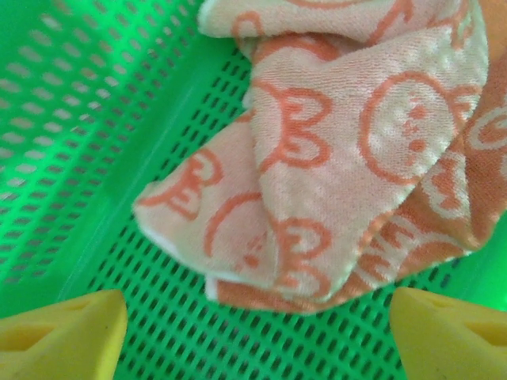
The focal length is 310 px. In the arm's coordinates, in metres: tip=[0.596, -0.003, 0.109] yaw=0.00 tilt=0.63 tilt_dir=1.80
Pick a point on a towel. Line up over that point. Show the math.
Towel: at (358, 176)
Spot straight below the gripper: (273, 283)
Error right in the picture ≈ 0.038 m
Error up in the picture ≈ 0.046 m
Picture right, in the arm's axes = (cos(yaw), sin(yaw)) = (cos(0.00), sin(0.00)) = (1.000, 0.000)
Picture up, in the arm's axes = (-sin(yaw), cos(yaw)) = (0.000, 1.000)
Move = error right · picture right + error up · picture up = 0.038 · (1.000, 0.000) + 0.046 · (0.000, 1.000) = (0.038, 0.046) m
Goal = tip + move = (0.596, -0.003) + (0.038, 0.046) = (0.634, 0.043) m
Distance to move = √(0.038² + 0.046²) = 0.060 m
Already lined up (within 0.02 m)? 0.060 ≥ 0.02, so no
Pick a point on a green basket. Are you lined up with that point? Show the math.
Green basket: at (115, 89)
Spot straight below the gripper: (273, 283)
Error right in the picture ≈ -0.078 m
Error up in the picture ≈ 0.093 m
Picture right, in the arm's axes = (cos(yaw), sin(yaw)) = (cos(0.00), sin(0.00)) = (1.000, 0.000)
Picture up, in the arm's axes = (-sin(yaw), cos(yaw)) = (0.000, 1.000)
Move = error right · picture right + error up · picture up = -0.078 · (1.000, 0.000) + 0.093 · (0.000, 1.000) = (-0.078, 0.093) m
Goal = tip + move = (0.596, -0.003) + (-0.078, 0.093) = (0.518, 0.090) m
Distance to move = √((-0.078)² + 0.093²) = 0.121 m
Lined up (within 0.02 m)? 0.121 ≥ 0.02, so no
